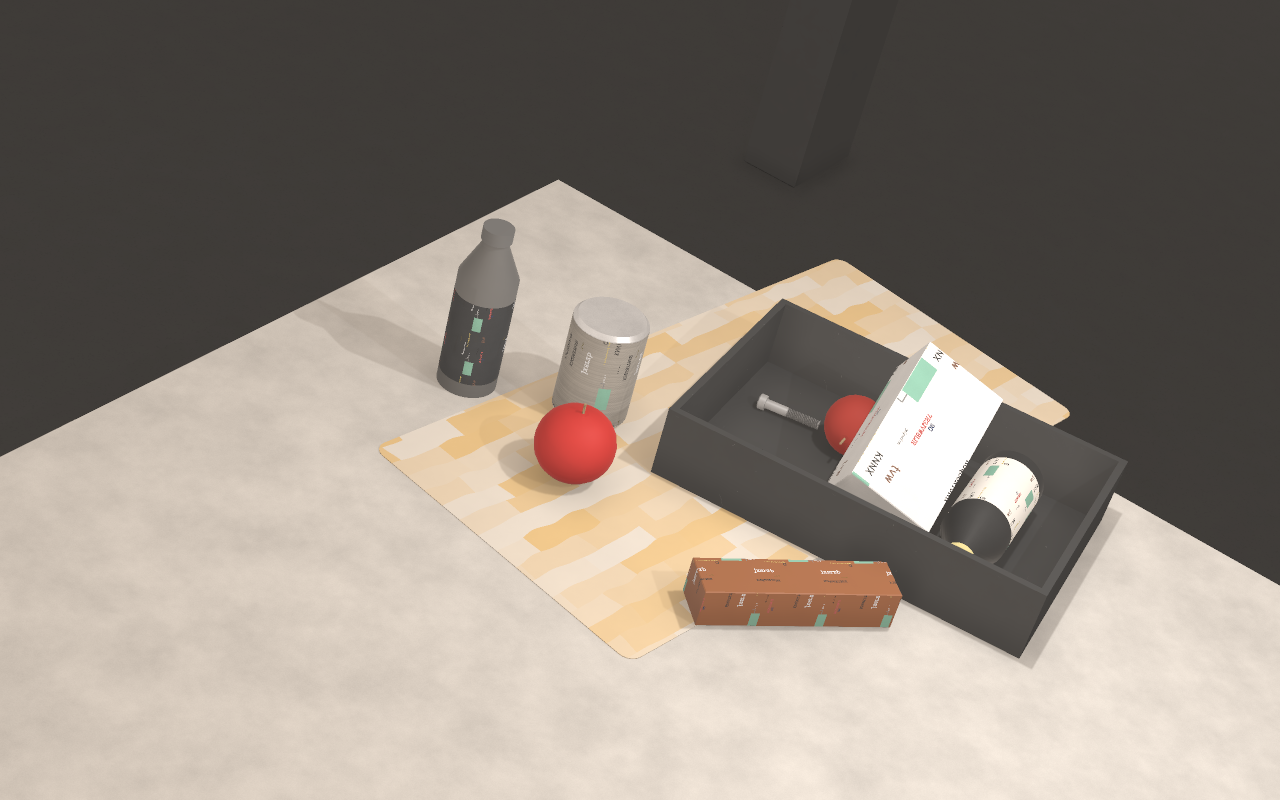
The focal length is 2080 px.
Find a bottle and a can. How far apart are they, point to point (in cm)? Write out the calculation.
Bottle: at (480, 314), depth ≈ 193.2 cm
Can: at (602, 356), depth ≈ 193.4 cm
Gap across the image ≈ 12.0 cm
Depth gap = 193.4 - 193.2 = 0.2 cm
Straight-line distance = sqrt(gap across the image^2 + depth gap^2) = sqrt(12.0^2 + 0.2^2) = 12.0 cm
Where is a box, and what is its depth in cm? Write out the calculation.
Location: (918, 437)
Opposite edges: (873, 408), (966, 464)
Span in pixels = sqrt((966 - 873)^2 + (464 - 408)^2) = 109 px
Actual span ≈ 10.1 cm
Depth = focal length * actual span / span in pixels = 2080 * 10.1 / 109 = 192.7 cm
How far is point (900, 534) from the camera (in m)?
1.856
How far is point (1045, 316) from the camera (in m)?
3.855
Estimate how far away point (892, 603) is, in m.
1.830
